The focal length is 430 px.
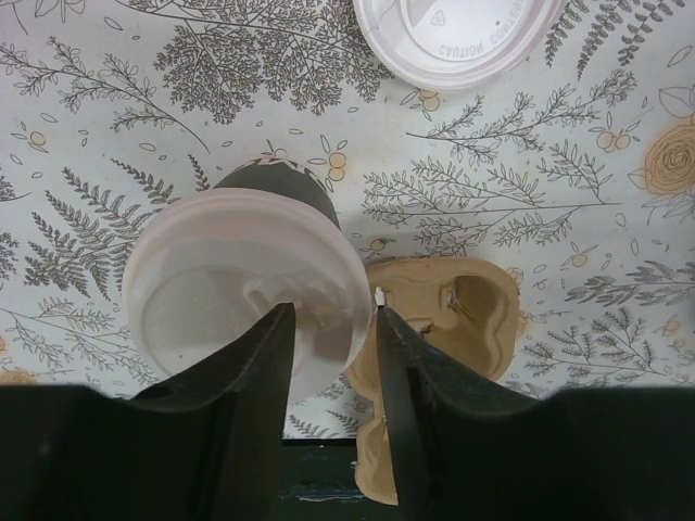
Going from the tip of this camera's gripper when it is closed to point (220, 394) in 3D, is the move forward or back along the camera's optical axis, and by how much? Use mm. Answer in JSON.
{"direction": "back", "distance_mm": 78}

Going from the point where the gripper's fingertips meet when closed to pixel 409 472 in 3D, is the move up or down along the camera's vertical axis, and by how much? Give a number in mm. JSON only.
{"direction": "down", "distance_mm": 23}

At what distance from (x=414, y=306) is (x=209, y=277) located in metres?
0.173

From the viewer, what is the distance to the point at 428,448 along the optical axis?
6.8 cm

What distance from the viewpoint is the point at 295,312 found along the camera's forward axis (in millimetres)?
148

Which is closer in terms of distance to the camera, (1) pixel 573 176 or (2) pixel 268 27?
(2) pixel 268 27

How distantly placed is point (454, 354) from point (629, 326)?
132 mm

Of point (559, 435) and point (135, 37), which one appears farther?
point (135, 37)

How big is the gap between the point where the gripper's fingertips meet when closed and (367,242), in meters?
0.120

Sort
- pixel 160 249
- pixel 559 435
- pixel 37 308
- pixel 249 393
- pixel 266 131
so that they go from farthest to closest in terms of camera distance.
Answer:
pixel 37 308, pixel 266 131, pixel 160 249, pixel 249 393, pixel 559 435

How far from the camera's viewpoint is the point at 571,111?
22.8 centimetres

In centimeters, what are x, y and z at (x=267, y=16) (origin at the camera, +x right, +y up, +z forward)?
(-3.4, 11.9, 20.3)

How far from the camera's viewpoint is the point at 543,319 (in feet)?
0.970

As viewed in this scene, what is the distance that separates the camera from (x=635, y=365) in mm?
319

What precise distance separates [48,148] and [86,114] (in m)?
0.031

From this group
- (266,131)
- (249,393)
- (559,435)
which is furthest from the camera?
(266,131)

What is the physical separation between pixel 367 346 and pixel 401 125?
133mm

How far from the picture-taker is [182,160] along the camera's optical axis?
0.236m

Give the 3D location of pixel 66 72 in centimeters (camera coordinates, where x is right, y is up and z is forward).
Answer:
(-13.8, 9.7, 21.3)

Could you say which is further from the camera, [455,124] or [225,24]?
[455,124]

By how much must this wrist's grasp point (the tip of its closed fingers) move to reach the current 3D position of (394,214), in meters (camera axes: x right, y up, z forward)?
(0.035, 0.048, 0.105)

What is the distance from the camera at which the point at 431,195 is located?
0.249m

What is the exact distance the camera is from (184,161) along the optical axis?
0.236 m

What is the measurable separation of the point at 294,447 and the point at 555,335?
22.6cm

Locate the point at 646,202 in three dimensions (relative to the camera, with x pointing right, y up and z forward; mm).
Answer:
(186, 38, 255)

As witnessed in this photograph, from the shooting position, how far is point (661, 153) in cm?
24.0

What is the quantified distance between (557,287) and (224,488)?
0.272 m
